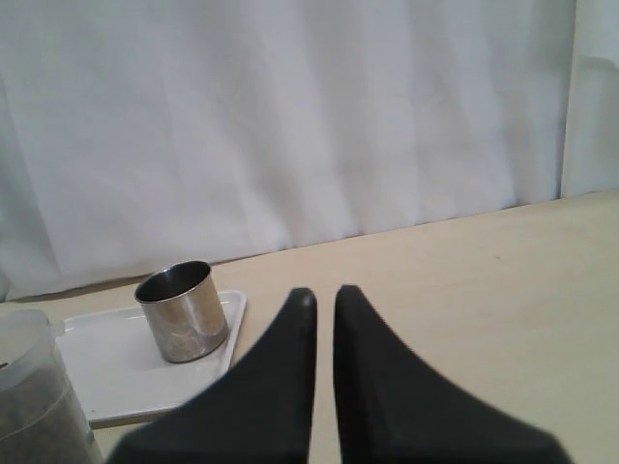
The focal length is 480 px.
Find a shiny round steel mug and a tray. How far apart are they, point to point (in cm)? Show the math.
Shiny round steel mug: at (179, 300), depth ≈ 49.1 cm
Tray: at (123, 382), depth ≈ 50.2 cm
Gap in the image plane ≈ 10.7 cm
Depth gap = 50.2 - 49.1 = 1.1 cm
Distance = sqrt(gap in the image plane^2 + depth gap^2) = sqrt(10.7^2 + 1.1^2) = 10.8 cm
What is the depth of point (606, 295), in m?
0.492
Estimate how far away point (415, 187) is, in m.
0.712
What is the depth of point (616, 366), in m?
0.400
